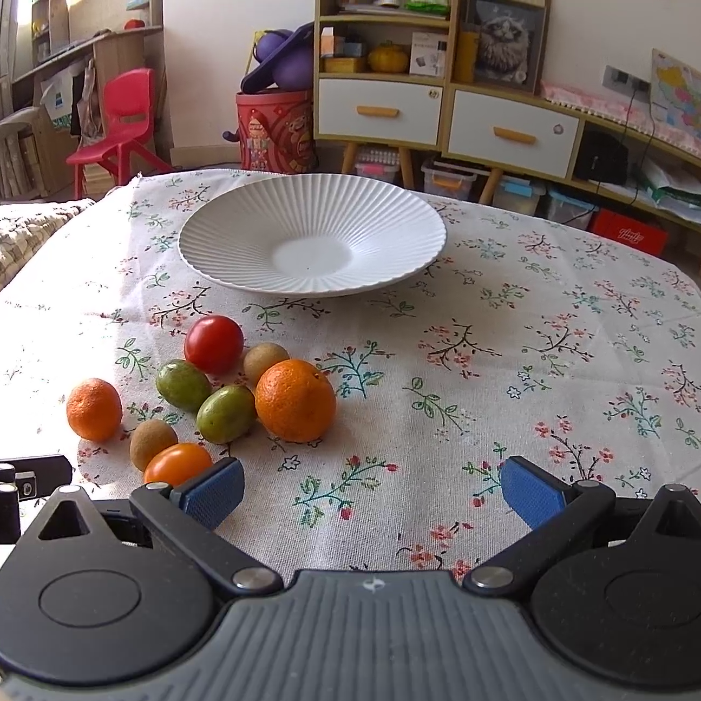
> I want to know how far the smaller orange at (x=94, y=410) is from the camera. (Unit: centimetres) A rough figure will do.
18
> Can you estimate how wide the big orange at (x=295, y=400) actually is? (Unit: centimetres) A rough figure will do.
4
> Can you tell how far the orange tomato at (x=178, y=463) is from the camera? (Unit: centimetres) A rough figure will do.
16
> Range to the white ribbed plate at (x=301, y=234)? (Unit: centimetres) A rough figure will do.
35
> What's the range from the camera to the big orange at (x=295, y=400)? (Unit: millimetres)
190
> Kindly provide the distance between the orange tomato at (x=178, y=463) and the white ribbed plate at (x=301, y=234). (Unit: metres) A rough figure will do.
0.25
